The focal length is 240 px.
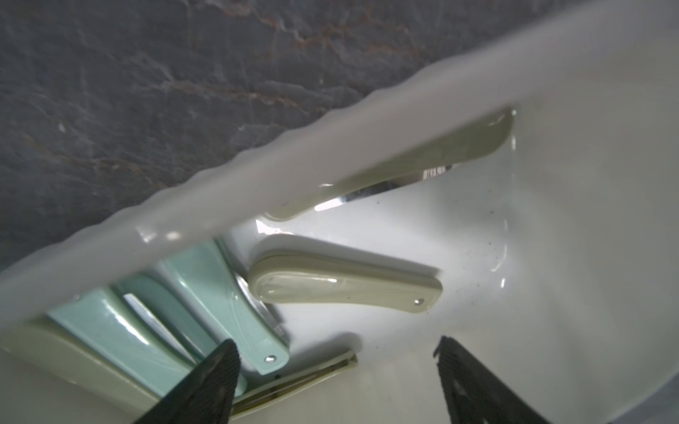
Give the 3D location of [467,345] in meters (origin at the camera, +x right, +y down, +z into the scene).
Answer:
(0.079, 0.073, 0.141)

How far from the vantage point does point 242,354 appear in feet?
0.42

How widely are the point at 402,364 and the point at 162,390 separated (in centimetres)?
12.9

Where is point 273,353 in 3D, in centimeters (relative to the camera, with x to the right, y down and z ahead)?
(-3.5, 7.3, 13.2)

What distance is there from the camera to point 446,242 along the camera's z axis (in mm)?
124

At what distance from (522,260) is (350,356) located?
0.11 m

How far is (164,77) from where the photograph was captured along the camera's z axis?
0.242ft

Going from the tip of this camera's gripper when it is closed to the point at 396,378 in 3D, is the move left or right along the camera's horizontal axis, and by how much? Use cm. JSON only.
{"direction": "right", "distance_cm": 3.6}

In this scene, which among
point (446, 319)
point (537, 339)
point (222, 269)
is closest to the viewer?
point (222, 269)

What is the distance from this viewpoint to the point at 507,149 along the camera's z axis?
10.4 cm

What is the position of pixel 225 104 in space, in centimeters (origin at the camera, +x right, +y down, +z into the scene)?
(-3.8, -3.5, 8.0)

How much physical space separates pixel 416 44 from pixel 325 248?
83 millimetres

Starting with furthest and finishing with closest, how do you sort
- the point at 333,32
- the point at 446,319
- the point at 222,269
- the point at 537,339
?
the point at 446,319 → the point at 537,339 → the point at 222,269 → the point at 333,32

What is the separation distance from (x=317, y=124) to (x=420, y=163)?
4.2 cm

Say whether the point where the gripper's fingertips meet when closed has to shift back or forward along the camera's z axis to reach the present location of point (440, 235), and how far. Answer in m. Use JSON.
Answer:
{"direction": "forward", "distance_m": 0.026}

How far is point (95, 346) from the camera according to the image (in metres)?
0.09

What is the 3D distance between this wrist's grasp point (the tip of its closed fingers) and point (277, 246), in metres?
0.05

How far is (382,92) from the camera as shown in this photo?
0.281 ft

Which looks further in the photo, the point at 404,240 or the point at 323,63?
the point at 404,240

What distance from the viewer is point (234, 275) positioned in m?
0.11

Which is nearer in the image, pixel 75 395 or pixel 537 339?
pixel 75 395

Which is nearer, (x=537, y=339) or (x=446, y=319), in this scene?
(x=537, y=339)

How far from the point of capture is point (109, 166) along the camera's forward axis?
0.08 metres

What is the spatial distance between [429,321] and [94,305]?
0.17 meters

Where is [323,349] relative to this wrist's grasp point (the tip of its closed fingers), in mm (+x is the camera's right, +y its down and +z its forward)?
(-8, 30, 55)

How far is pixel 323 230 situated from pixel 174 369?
90 mm

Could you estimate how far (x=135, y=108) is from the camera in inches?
3.01
